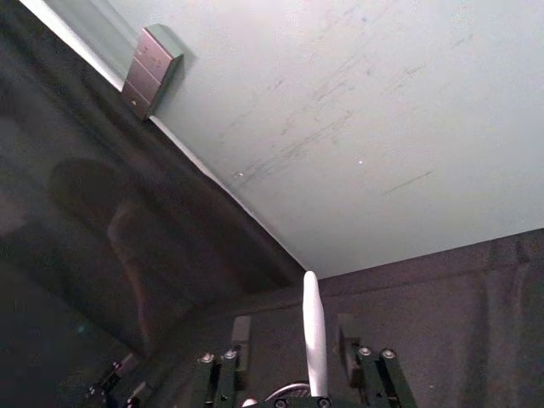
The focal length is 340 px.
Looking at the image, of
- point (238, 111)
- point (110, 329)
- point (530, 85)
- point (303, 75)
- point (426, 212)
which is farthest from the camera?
point (110, 329)

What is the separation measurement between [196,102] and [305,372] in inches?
26.97

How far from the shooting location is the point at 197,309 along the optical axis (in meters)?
0.941

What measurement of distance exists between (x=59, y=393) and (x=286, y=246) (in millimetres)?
695

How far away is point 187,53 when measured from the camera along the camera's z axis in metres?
0.763

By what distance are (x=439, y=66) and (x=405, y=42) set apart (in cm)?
6.8

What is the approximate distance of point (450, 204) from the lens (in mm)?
687

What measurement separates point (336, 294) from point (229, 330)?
27.9 centimetres

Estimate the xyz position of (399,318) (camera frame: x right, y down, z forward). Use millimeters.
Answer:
(133, 118, 347)

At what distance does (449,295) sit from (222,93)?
65.4cm

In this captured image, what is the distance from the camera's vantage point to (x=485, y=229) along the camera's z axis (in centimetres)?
68.3

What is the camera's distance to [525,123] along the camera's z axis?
531 millimetres

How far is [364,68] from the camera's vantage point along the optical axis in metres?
0.597

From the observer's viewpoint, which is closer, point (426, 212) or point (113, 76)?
point (426, 212)

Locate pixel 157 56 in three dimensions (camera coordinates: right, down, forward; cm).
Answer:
(-26.1, -34.0, 76.3)

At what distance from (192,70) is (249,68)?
162mm

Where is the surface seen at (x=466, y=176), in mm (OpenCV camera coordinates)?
(371, -54, 634)

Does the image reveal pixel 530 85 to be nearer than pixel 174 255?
Yes

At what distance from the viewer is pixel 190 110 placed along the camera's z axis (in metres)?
0.879

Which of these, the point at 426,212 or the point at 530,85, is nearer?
the point at 530,85

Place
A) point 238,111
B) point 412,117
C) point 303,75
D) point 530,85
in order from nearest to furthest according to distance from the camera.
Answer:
point 530,85 → point 412,117 → point 303,75 → point 238,111

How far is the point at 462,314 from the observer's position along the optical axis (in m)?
0.296

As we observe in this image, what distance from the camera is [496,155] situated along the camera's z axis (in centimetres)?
58.3
